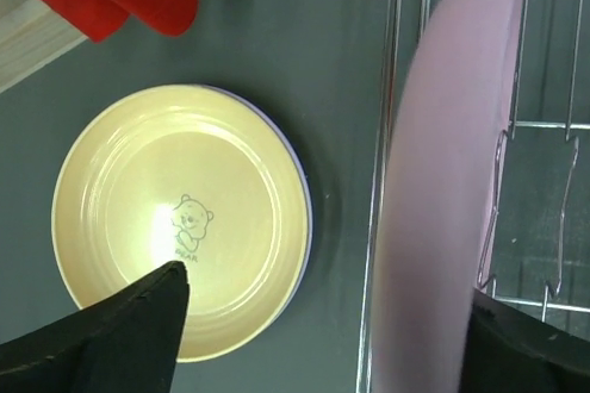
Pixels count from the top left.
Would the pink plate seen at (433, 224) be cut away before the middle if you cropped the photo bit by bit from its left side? no
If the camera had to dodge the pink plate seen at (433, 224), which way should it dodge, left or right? left
